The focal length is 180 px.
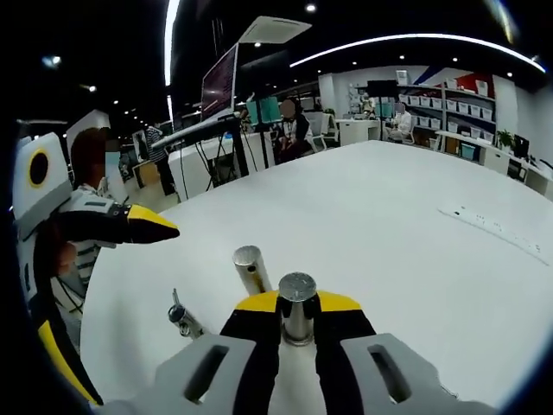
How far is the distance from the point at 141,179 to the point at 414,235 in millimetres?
5246

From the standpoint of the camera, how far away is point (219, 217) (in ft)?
0.99

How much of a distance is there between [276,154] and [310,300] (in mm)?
2244

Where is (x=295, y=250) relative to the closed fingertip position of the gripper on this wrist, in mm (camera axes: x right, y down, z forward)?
(5, -17, 83)

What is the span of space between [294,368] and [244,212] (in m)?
0.25

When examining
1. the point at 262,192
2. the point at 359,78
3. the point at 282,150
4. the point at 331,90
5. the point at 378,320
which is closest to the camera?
the point at 378,320

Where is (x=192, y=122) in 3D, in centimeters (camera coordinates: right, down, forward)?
(-283.5, -264.2, 442.8)

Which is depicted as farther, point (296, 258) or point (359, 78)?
point (359, 78)

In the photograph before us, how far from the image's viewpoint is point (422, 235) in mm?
190

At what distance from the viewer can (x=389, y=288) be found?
139 millimetres

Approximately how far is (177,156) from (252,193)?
5.626 ft

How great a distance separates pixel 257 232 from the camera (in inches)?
9.87

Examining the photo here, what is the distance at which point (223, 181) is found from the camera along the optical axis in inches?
91.43

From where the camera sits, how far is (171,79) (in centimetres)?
282.1

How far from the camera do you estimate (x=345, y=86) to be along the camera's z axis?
4756 millimetres

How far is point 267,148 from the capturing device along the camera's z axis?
1.96m

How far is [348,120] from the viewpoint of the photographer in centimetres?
303.8

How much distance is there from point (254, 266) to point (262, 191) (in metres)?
0.28

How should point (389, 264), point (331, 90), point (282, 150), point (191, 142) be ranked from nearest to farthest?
point (389, 264), point (191, 142), point (282, 150), point (331, 90)

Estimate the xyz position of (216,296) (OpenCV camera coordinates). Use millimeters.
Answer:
(-71, 84, 158)

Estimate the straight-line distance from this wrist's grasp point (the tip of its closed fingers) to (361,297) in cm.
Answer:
6.3

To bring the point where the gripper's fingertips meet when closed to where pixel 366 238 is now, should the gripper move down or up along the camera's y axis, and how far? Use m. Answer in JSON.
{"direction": "up", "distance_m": 0.029}

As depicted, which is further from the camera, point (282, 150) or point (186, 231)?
point (282, 150)

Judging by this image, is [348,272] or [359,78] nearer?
[348,272]

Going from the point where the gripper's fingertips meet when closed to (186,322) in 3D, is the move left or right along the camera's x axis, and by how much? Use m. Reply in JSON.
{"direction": "left", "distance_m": 0.061}

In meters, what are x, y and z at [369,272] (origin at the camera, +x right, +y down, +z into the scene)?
(0.080, 0.060, 0.161)
